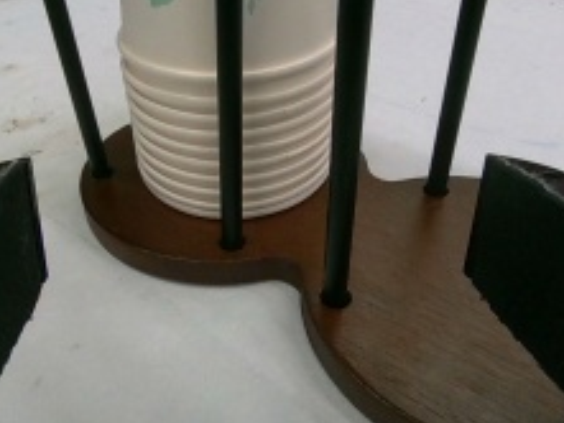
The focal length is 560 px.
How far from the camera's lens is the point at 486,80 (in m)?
0.296

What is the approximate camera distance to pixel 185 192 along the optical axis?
0.180 metres

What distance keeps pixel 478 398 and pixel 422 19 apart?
0.948ft

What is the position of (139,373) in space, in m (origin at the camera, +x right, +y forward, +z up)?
(-0.040, 0.149, -0.045)

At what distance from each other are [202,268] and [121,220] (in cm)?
3.6

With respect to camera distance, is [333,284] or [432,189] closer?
[333,284]

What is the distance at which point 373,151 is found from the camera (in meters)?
0.241

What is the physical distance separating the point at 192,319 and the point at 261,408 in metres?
0.036

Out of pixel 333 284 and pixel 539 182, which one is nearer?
pixel 539 182

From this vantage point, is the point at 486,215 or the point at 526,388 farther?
the point at 526,388

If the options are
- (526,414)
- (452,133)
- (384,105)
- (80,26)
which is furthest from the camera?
(80,26)

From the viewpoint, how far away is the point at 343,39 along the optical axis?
11.1 cm

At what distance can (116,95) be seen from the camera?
11.09 inches

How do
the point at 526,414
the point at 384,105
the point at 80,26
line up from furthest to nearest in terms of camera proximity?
1. the point at 80,26
2. the point at 384,105
3. the point at 526,414

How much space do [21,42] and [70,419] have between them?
0.288 meters

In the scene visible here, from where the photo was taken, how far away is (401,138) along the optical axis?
250 mm

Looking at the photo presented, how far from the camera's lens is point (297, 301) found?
0.171m

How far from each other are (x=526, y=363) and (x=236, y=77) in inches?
3.95

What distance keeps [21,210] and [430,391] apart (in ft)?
0.329

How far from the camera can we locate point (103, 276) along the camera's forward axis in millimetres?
178

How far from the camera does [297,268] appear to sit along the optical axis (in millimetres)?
170

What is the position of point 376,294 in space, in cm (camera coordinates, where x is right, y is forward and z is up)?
(2.6, 16.0, -2.3)

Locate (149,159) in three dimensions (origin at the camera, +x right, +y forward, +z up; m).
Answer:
(-0.045, 0.182, 0.018)
